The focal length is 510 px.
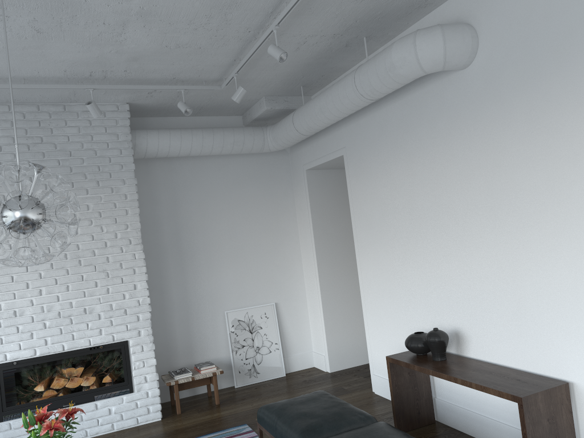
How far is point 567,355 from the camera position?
119 inches

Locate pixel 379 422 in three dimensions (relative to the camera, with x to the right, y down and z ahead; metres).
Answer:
(0.54, 1.26, 3.13)

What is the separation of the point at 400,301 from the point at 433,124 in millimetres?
1608

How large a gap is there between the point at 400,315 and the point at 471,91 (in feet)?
6.75

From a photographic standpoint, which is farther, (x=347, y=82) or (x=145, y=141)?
(x=145, y=141)

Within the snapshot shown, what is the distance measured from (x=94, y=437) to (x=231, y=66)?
12.1ft

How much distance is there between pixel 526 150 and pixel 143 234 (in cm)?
408

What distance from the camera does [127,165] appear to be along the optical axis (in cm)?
511

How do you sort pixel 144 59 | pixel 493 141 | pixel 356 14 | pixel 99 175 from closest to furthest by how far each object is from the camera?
pixel 493 141 < pixel 356 14 < pixel 144 59 < pixel 99 175

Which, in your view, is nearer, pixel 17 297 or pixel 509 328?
pixel 509 328

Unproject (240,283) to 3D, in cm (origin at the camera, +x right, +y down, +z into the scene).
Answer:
(-62, 77, 609)

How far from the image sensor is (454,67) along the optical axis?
3.51 m

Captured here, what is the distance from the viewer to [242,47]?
4.06 m

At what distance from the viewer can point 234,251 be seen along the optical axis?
6.10m

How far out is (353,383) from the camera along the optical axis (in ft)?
18.0

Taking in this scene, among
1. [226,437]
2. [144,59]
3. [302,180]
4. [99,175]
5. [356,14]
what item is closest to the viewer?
[356,14]

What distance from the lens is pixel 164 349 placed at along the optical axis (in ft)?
18.7

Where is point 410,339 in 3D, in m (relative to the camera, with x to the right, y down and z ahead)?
(0.93, 0.95, 3.97)

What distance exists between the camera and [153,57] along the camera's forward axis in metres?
4.05

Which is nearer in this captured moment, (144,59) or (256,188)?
(144,59)

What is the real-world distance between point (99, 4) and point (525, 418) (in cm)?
349

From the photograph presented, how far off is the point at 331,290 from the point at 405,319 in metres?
1.69

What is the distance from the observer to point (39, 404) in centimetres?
465
